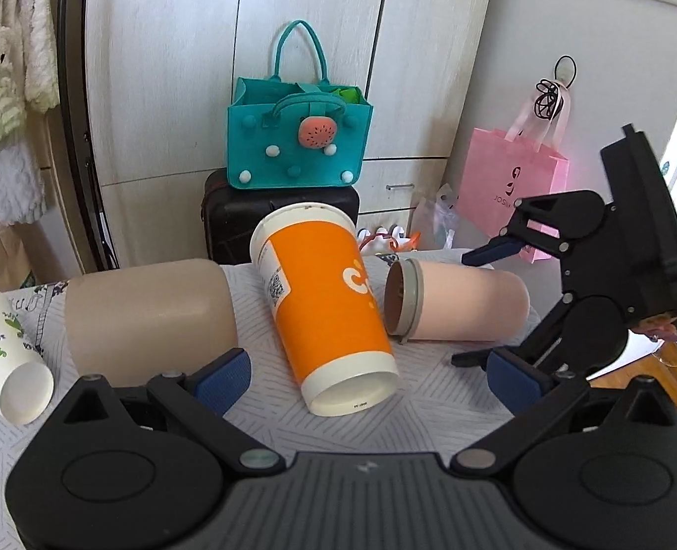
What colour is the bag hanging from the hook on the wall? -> Pink
Find the distance between the grey patterned cloth at 410,406 and the camera. -> I'd say 9.5 inches.
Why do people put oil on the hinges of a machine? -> Oil reduces friction, so the hinges move smoothly and wear more slowly.
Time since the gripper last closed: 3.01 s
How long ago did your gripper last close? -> 3.01 s
i need the depth for the teal felt bag at 301,143 -> Its depth is about 26.6 inches.
Let me know the depth of the black case at 234,222. -> 29.5 inches, roughly.
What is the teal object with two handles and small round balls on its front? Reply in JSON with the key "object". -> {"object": "bag"}
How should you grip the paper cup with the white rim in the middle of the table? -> Gently, so it isn't crushed
